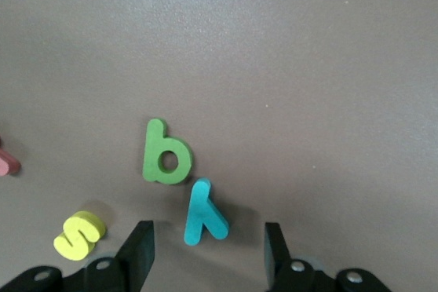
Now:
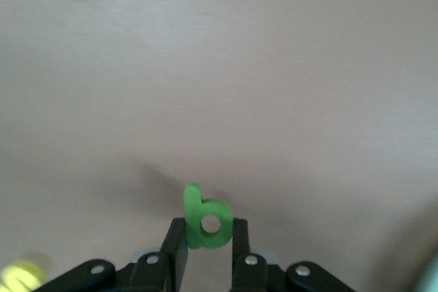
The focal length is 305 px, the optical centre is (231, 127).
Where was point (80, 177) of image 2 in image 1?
[154, 116]
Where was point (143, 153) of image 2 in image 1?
[230, 90]
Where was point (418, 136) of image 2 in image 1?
out of view
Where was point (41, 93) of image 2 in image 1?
[113, 12]
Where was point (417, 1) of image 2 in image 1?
out of view
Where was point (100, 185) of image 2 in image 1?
[177, 127]
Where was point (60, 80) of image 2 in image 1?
out of view
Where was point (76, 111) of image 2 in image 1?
[154, 34]
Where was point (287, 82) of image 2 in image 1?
[415, 7]
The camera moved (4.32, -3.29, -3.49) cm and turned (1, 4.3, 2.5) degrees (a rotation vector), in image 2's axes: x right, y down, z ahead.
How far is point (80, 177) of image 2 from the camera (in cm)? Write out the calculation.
Same point in image 1: (154, 116)
Lens distortion: small
Corrected for the turn = (154, 116) rotated by (-1, -4.3, -2.5) degrees = (129, 125)
Parallax in y = 125 − 177 = -52 px
Pixels from centre = 125 − 127 = -2 px
Depth = (focal length × move down − pixels from centre × move ahead) ÷ parallax = (305 × (-3.29) − (-2) × (-3.49)) ÷ (-52) = (-1003.45 − 6.98) ÷ (-52) = -1010.43 ÷ (-52) = 19.4 cm
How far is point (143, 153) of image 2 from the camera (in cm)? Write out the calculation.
Same point in image 1: (230, 90)
Lens distortion: small
Corrected for the turn = (230, 90) rotated by (-1, -4.3, -2.5) degrees = (206, 96)
Parallax in x = 206 − 143 = 63 px
Pixels from centre = 206 − 231 = -25 px
Depth = (focal length × move right − pixels from centre × move ahead) ÷ parallax = (305 × 4.32 − (-25) × (-3.49)) ÷ 63 = (1317.6 − 87.25) ÷ 63 = 1230.35 ÷ 63 = 19.5 cm
